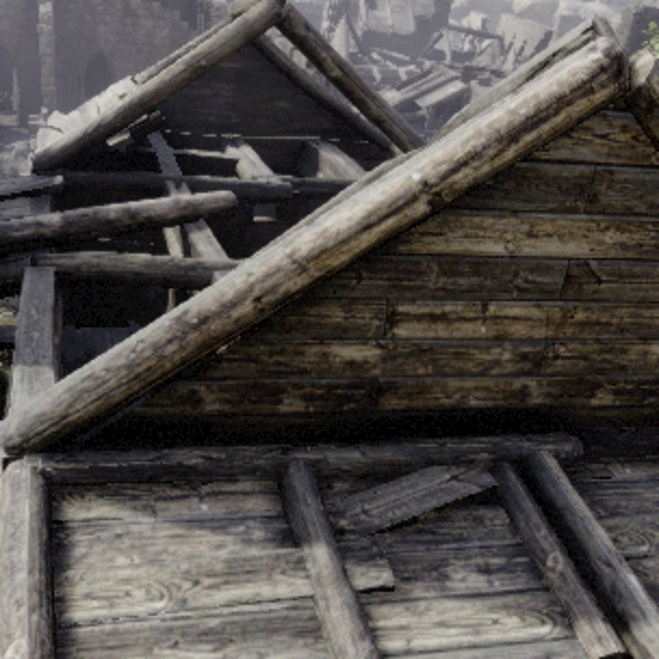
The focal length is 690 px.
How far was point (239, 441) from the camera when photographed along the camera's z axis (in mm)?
5881

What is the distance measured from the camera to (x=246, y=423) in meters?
5.84

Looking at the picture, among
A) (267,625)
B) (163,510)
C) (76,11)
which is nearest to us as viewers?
(267,625)

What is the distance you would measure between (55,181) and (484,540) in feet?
30.8

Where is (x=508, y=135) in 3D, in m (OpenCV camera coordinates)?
(1.16, -1.25, 5.35)

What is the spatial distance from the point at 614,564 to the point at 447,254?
2.73 metres

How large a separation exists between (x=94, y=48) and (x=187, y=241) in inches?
1332

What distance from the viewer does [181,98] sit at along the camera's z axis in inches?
705

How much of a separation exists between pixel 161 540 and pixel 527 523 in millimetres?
3022

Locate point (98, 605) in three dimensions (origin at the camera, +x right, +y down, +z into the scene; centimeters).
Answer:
(-158, 190, 435)

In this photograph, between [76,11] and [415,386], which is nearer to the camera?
[415,386]

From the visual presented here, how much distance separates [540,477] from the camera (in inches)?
247

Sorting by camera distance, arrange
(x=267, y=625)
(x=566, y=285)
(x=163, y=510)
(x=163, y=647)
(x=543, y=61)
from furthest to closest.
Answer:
(x=566, y=285), (x=543, y=61), (x=163, y=510), (x=267, y=625), (x=163, y=647)

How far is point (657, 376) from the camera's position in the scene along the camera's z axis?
6995 mm

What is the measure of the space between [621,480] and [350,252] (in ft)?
11.6

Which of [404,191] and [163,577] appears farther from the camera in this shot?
[404,191]

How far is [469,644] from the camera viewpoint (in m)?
4.85

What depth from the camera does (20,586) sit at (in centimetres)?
414

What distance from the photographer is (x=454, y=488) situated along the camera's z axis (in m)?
5.83

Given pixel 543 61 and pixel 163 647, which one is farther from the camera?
pixel 543 61

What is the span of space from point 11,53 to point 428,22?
50345 millimetres

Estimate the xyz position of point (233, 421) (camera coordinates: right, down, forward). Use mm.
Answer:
(-830, 795, 5789)

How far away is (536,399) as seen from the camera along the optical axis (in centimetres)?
669
